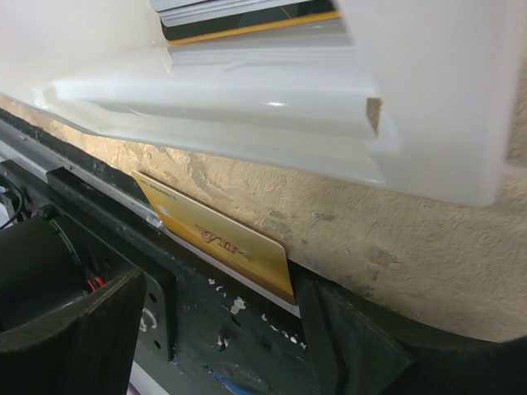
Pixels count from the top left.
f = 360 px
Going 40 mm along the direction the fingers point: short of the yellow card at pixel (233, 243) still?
No.
